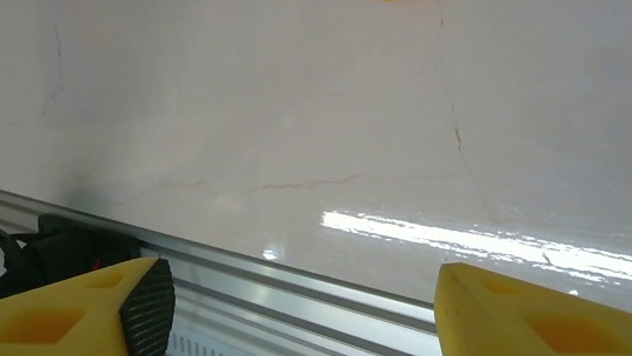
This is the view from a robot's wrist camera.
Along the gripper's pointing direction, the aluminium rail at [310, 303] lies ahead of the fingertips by 20 cm.
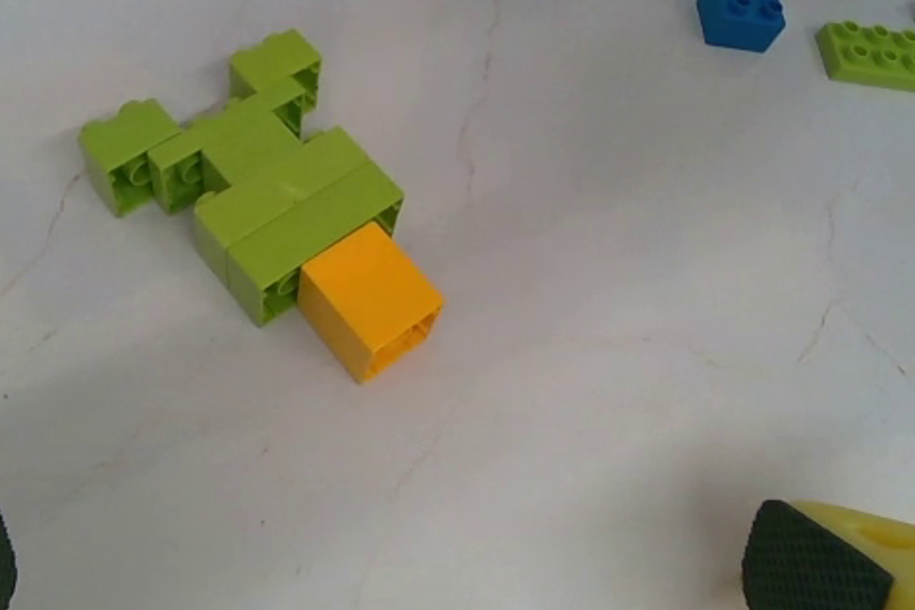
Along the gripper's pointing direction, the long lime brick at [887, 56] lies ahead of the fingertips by 31 cm.
